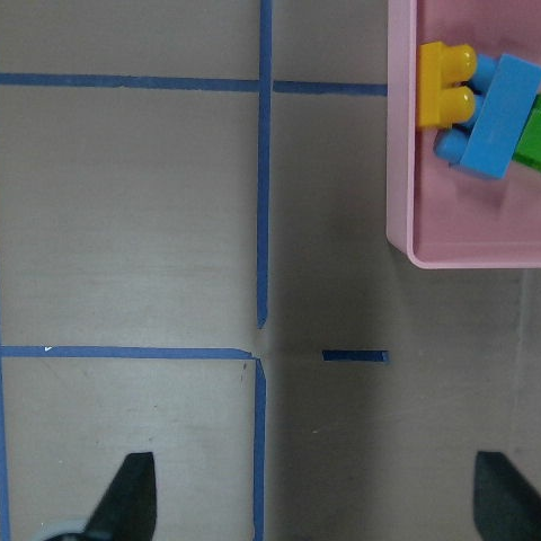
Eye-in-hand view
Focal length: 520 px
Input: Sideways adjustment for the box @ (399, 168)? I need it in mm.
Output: That's 80 mm right.
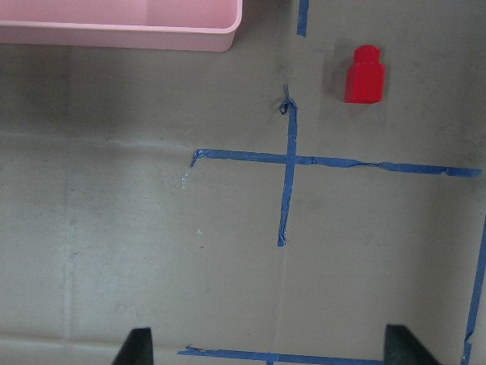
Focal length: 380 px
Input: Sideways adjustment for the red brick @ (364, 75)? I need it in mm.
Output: That's 118 mm right.
